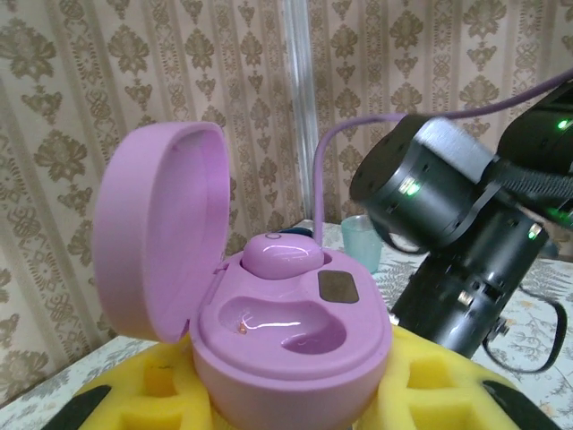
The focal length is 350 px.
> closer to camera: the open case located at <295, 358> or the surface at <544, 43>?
The open case located at <295, 358>
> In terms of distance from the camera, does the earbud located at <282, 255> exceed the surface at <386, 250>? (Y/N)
N
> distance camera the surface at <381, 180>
19.8 centimetres
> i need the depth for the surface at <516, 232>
20.8 centimetres
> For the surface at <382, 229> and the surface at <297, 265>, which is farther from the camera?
The surface at <382, 229>
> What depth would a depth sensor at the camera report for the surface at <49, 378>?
50.8 centimetres
